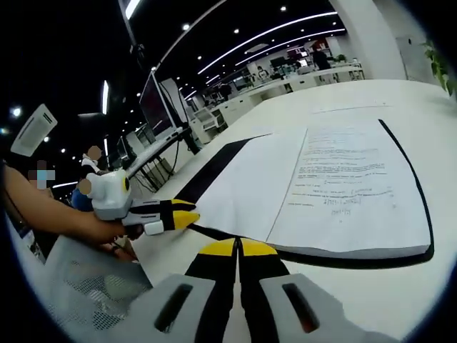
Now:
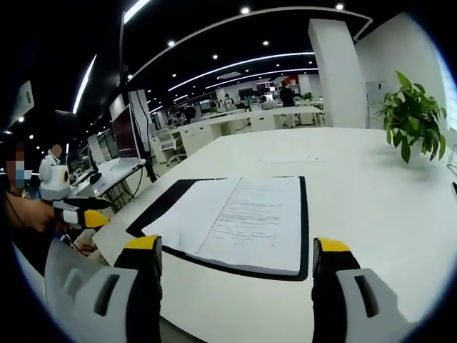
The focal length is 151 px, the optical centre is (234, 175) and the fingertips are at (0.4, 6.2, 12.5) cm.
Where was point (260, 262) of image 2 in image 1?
[383, 239]
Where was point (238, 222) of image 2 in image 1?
[327, 177]
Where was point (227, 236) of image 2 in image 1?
[317, 200]
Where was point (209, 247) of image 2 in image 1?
[292, 224]
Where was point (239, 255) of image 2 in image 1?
[347, 231]
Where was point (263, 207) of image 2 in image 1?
[353, 154]
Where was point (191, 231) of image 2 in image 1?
[254, 201]
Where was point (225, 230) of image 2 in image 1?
[311, 192]
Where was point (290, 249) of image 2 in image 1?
[415, 209]
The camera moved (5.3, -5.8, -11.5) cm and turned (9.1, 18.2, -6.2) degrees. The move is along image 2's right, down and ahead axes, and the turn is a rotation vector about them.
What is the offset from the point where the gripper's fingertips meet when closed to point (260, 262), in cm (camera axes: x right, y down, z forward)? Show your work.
Same point in image 1: (383, 239)
Lens distortion: too large to triangulate
Depth by eye ≈ 21.2 cm
Right of the camera ≈ 4.1 cm
Down from the camera ≈ 14.0 cm
Offset = (right, down, depth) - fingertips = (4.1, 14.0, 21.2) - (0.4, 6.2, 12.5) = (3.7, 7.8, 8.7) cm
Would the fingertips close on that exact spot? no
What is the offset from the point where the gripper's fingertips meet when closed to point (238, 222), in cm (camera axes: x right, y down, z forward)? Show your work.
Same point in image 1: (327, 177)
Lens distortion: too large to triangulate
Depth by eye ≈ 31.1 cm
Right of the camera ≈ 0.8 cm
Down from the camera ≈ 10.1 cm
Offset = (right, down, depth) - fingertips = (0.8, 10.1, 31.1) - (0.4, 6.2, 12.5) = (0.4, 3.9, 18.6) cm
Would the fingertips close on that exact spot? no
